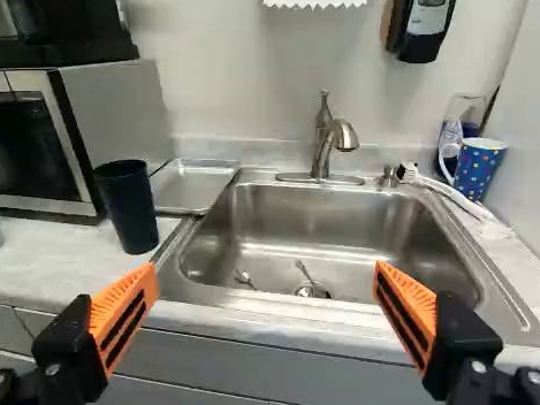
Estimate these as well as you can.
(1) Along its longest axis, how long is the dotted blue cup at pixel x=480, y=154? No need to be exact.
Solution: 14 cm
